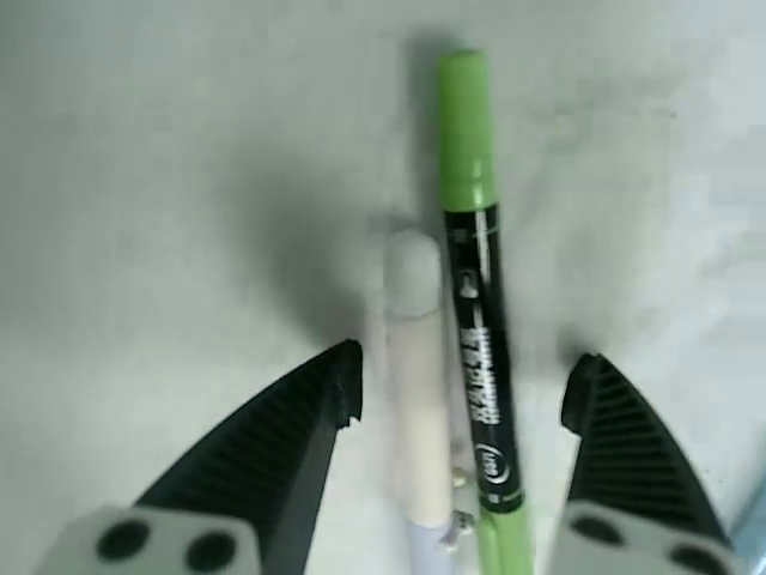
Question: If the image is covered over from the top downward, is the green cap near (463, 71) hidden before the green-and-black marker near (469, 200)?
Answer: Yes

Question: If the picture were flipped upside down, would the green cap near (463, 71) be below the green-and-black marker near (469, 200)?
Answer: Yes

